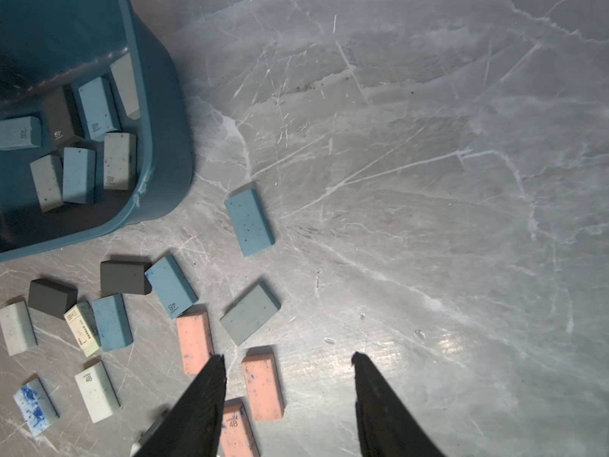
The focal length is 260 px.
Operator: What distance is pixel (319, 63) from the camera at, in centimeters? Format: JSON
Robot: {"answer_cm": 19.2}
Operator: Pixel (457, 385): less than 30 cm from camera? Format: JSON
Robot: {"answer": true}
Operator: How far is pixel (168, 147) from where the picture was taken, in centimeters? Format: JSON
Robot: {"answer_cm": 16.4}
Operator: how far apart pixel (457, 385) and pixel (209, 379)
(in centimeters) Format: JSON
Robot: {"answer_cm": 18.5}
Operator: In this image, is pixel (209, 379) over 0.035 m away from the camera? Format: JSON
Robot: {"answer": true}
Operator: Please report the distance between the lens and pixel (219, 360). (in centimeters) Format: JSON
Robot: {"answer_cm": 8.9}
